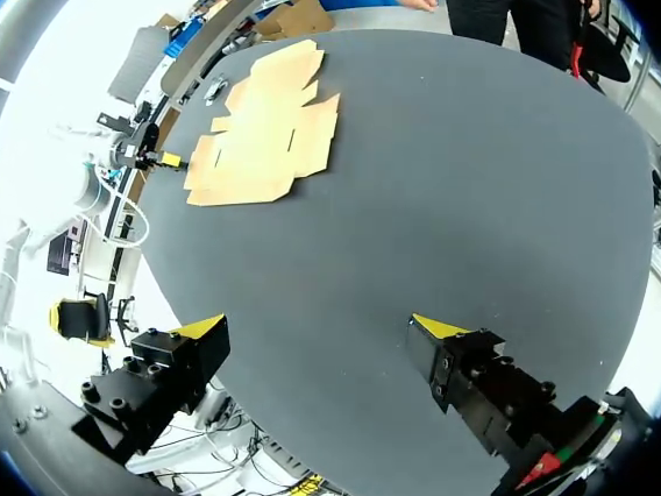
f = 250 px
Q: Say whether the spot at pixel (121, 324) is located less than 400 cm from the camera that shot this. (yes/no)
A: Yes
